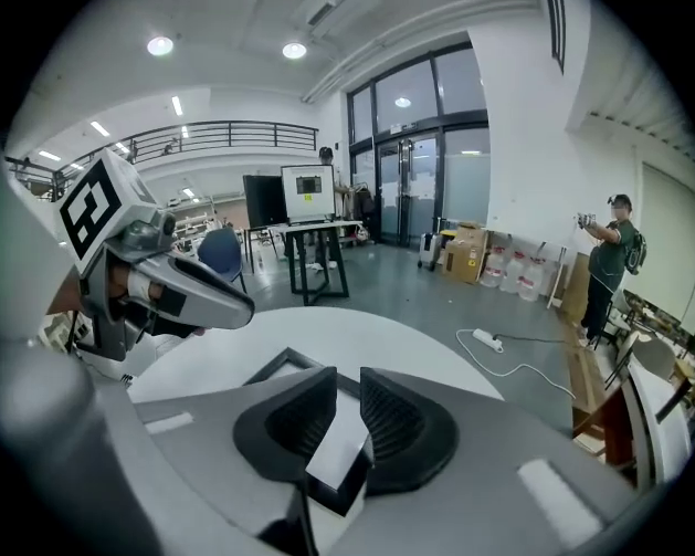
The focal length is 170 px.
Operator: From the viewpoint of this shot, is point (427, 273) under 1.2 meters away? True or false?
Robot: False.
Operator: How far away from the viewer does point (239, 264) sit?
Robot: 1.47 meters.
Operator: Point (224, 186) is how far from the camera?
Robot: 3.67 meters.
